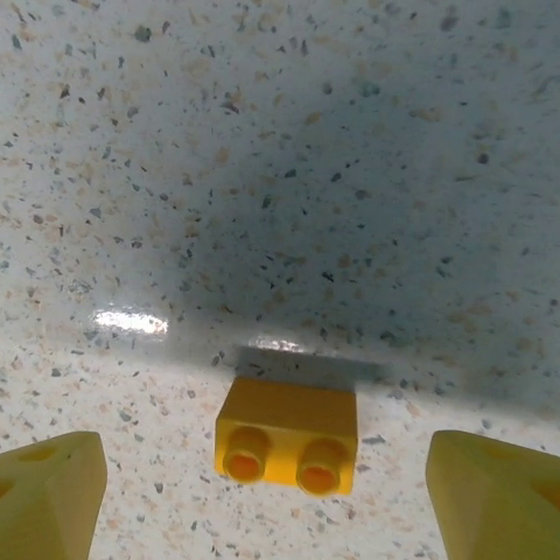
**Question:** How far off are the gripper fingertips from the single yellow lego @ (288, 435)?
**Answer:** 0.8 cm

